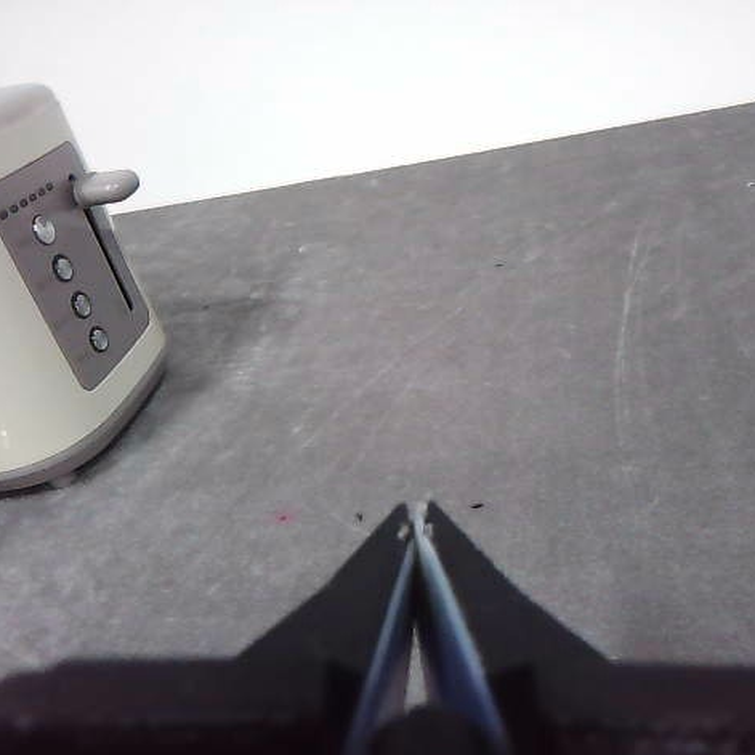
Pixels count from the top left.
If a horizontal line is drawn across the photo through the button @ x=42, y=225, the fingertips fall below it.
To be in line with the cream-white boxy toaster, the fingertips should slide 18 centimetres to the left.
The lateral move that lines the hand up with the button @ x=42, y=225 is 18 centimetres to the left.
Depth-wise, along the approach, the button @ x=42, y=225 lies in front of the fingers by 25 centimetres.
